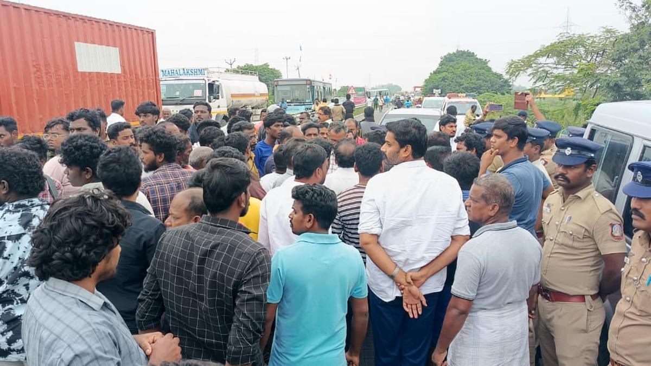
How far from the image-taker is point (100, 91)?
981cm

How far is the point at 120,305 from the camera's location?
2438 millimetres

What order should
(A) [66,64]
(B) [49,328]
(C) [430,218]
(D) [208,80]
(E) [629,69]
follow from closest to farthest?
(B) [49,328] < (C) [430,218] < (A) [66,64] < (E) [629,69] < (D) [208,80]

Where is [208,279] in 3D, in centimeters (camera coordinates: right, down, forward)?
(-54, 45, 205)

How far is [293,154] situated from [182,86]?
14.5 m

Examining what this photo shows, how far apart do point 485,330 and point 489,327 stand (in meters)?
0.03

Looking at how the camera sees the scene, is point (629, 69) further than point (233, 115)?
Yes

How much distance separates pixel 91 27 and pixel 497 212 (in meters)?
9.95

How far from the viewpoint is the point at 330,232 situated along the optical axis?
10.5 ft

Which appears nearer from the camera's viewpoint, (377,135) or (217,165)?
(217,165)

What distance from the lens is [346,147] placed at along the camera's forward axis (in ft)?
12.8

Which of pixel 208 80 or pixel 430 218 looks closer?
pixel 430 218

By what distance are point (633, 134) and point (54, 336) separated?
3704 millimetres

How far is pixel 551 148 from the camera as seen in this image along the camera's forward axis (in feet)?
18.8

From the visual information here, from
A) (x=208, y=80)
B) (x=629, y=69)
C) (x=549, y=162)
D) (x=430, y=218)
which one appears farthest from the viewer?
(x=208, y=80)

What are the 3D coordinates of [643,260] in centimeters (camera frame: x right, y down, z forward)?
(165, 40, 229)

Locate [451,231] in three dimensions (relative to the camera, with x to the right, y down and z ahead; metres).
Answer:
(0.83, 0.32, 2.90)

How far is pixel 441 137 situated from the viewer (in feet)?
18.4

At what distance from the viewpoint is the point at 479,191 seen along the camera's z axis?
8.57ft

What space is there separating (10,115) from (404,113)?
757cm

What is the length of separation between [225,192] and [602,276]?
7.88 feet

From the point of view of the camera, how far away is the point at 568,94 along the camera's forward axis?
13078 millimetres

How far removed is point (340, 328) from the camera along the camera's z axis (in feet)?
7.99
